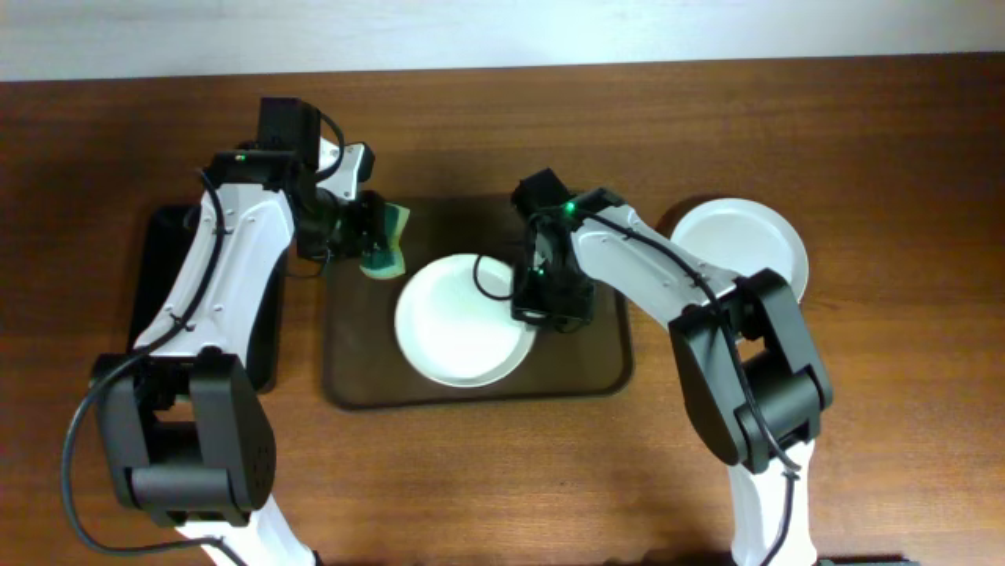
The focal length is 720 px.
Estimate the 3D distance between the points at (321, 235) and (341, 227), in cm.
2.6
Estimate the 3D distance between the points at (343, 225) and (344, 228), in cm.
0.5
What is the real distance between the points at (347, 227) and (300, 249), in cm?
7.6
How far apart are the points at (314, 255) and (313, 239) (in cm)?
5.5
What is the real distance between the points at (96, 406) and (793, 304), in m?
0.481
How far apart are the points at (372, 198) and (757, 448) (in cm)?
46.0
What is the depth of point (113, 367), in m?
0.460
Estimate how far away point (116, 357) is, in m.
0.465
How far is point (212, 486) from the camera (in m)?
0.480
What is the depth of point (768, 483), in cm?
56.4
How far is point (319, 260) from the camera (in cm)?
79.9
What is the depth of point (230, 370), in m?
0.456
